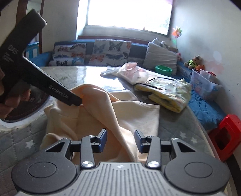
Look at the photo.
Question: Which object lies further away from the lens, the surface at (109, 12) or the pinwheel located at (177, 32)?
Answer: surface at (109, 12)

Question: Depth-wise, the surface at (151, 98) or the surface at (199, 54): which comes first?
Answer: surface at (151, 98)

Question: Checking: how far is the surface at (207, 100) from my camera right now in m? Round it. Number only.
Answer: 1.1

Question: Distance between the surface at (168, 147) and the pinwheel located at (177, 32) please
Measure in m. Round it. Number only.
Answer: 2.3

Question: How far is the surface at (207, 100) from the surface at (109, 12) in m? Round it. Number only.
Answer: 2.6

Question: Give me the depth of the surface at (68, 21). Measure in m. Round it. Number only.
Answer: 1.5

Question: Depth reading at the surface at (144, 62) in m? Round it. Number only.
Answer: 1.7

